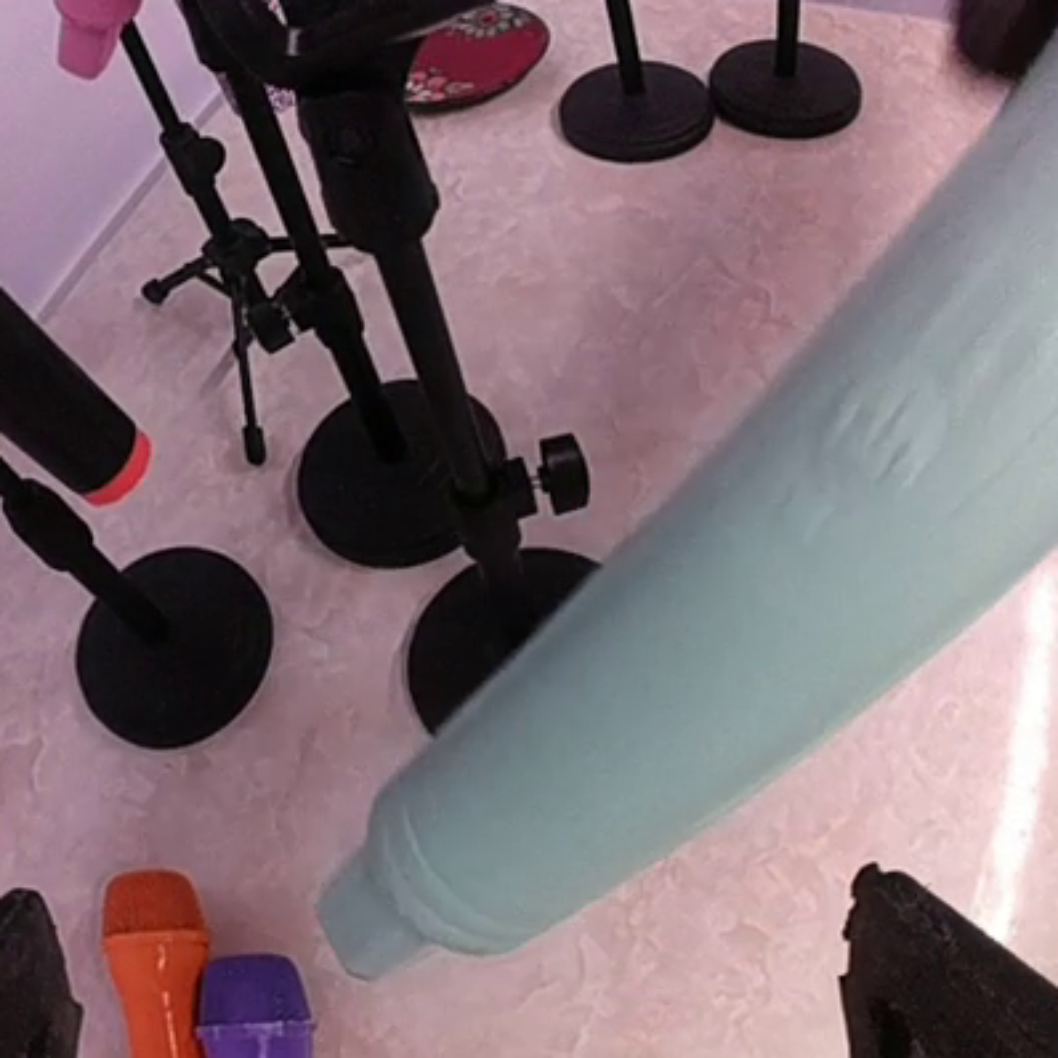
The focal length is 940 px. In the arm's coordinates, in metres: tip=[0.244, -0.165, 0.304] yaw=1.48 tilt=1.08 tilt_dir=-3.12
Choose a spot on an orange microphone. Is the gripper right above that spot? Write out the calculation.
Orange microphone: pixel (155, 918)
Where the gripper would land: (499, 966)
Gap right in the picture ≈ -0.184 m
Gap up in the picture ≈ 0.043 m
Picture right, in the arm's axes = (cos(yaw), sin(yaw)) = (cos(1.48), sin(1.48)) = (0.091, 0.996)
Picture up, in the arm's axes = (-sin(yaw), cos(yaw)) = (-0.996, 0.091)
Move = gap right × picture right + gap up × picture up = -0.184 × (0.091, 0.996) + 0.043 × (-0.996, 0.091) = (-0.060, -0.179) m
Target = tip + move = (0.244, -0.165) + (-0.060, -0.179) = (0.184, -0.344) m
Distance to move = √((-0.060)² + (-0.179)²) = 0.189 m
Lined up (within 0.02 m)? 0.189 ≥ 0.02, so no
